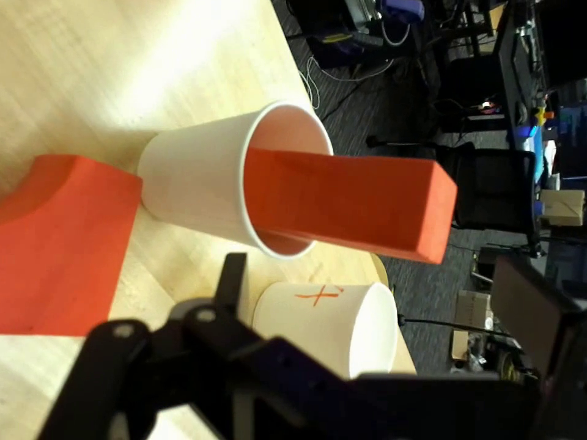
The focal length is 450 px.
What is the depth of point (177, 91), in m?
0.272
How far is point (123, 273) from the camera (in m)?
0.253
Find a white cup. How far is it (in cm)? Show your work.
Position in the image: (192, 161)
Edge pixels: (215, 235), (257, 111)
Size in the image = √((257 − 215)² + (235 − 111)²) = 131 px
Actual size ≈ 6.4 cm
Depth = focal length × actual size / size in the image = 450 × 6.4 / 131 = 22.0 cm
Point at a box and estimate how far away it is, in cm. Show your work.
Position in the image: (565, 200)
Edge pixels: (562, 190), (562, 225)
Size in the image = 225 − 190 = 35 px
Actual size ≈ 23.3 cm
Depth = focal length × actual size / size in the image = 450 × 23.3 / 35 = 299.6 cm
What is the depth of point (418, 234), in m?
0.171
